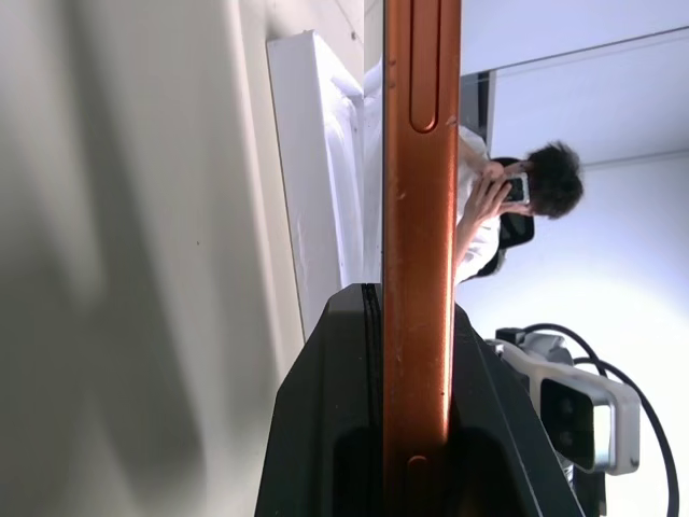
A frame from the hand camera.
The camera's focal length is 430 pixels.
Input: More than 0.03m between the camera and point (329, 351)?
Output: yes
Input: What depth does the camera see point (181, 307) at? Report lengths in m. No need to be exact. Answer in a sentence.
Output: The depth of point (181, 307) is 0.11m.
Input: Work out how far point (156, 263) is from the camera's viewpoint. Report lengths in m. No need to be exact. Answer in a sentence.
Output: From where the picture was taken, point (156, 263) is about 0.10m away.
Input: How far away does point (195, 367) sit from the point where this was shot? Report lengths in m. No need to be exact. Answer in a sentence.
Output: From where the picture was taken, point (195, 367) is about 0.11m away.
